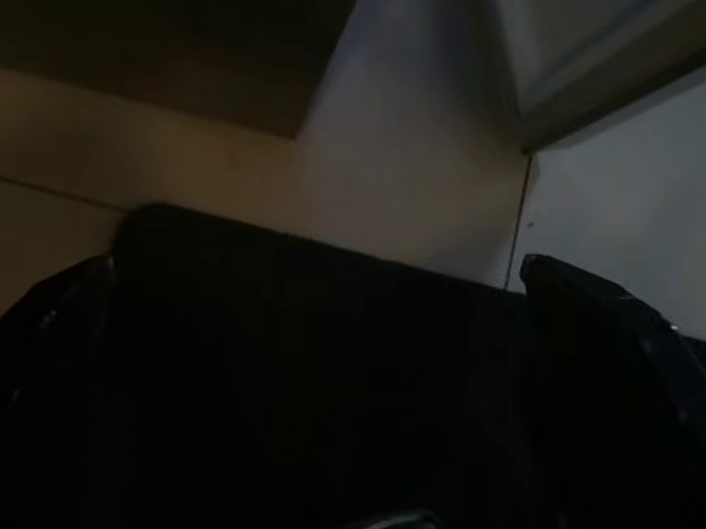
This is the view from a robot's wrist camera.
> How far off is the spot at [462, 227] from whoever took this picture in mm? Digits only.
691
> Measure the spot at [176, 236] to the spot at [289, 122], straight line. Measure in mm. Digits only.
147
> does the spot at [191, 224] exceed 420 millimeters in distance from the camera
Write 1 for yes and 0 for no.
1
> Report the depth value at the spot at [289, 122]. Measure in mm. Digits only.
622
> In this photo, does the spot at [347, 237] lie less than 1000 millimeters from the point the shot was taken from? Write 1 for yes and 0 for no.
1
> Measure the spot at [191, 224] to the spot at [93, 205], straight line. Measure in mm. Digits only.
94
